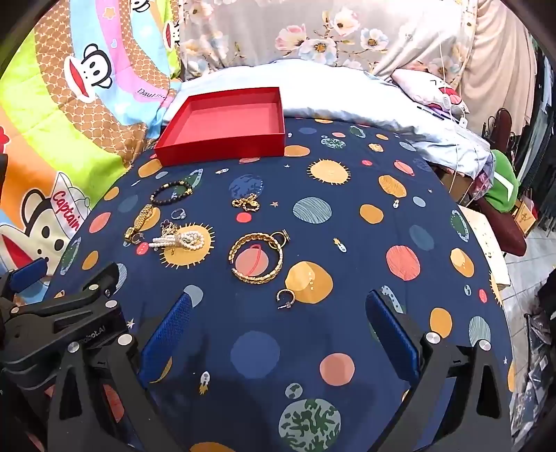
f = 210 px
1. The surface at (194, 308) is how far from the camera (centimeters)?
Maybe 18.9 centimeters.
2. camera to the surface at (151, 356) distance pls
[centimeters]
It's 6.3 centimeters away.
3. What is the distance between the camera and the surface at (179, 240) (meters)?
Its depth is about 0.231 meters.
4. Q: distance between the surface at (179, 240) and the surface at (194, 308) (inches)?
My estimate is 3.3 inches.
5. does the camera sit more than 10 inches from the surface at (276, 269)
Nope
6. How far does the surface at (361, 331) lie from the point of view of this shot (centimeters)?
The camera is 17.2 centimeters from the surface at (361, 331).
